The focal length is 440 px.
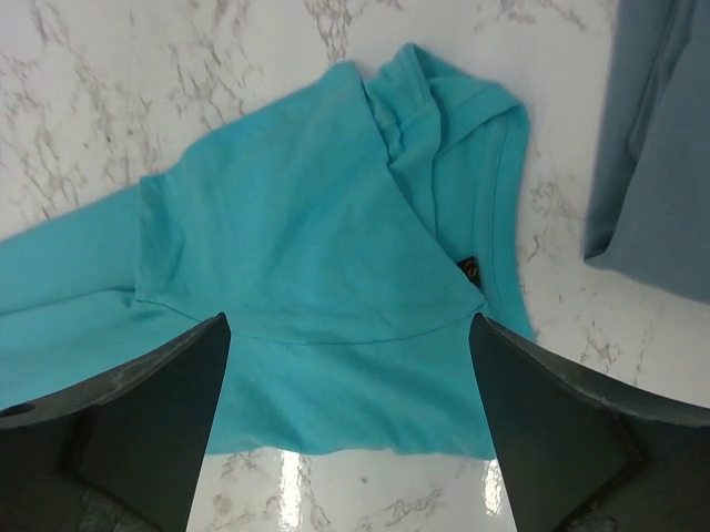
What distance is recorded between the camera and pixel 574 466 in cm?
8.1

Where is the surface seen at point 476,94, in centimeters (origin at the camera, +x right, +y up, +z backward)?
(6.8, 9.5, -23.8)

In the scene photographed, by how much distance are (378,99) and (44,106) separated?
256 mm

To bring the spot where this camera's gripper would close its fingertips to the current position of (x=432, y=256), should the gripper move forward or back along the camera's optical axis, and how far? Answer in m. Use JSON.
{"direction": "forward", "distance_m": 0.091}

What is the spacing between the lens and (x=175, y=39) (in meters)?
0.297

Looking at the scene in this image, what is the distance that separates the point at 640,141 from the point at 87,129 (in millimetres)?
352

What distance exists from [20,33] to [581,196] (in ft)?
1.355

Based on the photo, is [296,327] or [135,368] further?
[296,327]

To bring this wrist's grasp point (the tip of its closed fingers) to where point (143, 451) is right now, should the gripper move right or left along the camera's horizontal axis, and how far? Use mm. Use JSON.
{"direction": "left", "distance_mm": 42}

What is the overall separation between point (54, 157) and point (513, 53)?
32.2 cm

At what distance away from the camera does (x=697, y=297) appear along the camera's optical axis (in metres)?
0.203

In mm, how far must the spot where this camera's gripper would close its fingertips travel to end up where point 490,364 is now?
48

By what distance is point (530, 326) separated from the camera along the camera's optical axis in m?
0.237

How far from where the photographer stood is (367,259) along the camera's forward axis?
249 millimetres

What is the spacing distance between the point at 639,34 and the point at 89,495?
0.296 meters

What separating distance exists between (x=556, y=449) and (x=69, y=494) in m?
0.088

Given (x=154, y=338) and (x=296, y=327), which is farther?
(x=154, y=338)

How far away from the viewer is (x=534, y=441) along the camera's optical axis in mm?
98

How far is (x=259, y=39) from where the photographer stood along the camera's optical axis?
28.2 cm

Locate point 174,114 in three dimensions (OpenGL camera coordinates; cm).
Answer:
(-12.2, 10.4, -29.5)

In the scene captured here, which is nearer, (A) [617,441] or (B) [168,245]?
(A) [617,441]

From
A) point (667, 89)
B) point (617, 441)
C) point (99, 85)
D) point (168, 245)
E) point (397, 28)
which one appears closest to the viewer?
point (617, 441)

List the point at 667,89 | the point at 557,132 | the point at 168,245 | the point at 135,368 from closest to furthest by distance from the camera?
the point at 135,368
the point at 667,89
the point at 557,132
the point at 168,245

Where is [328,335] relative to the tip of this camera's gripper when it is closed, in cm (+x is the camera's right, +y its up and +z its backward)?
(-1.2, -1.9, -10.6)

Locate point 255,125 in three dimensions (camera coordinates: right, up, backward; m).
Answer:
(-0.061, 0.088, -0.269)

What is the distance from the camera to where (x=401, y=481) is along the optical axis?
25.3cm

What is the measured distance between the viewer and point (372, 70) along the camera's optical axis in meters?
0.264
